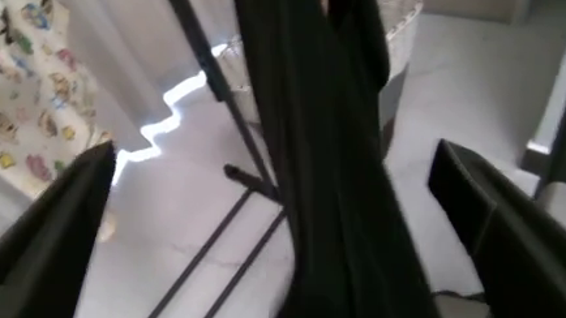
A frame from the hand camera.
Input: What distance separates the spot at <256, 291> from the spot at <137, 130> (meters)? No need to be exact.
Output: 0.8m
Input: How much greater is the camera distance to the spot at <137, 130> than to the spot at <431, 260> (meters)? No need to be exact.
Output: 0.5m
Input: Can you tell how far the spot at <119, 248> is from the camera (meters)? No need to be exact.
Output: 1.3m
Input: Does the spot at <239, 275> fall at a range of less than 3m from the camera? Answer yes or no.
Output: yes
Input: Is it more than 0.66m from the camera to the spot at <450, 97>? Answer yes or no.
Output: yes
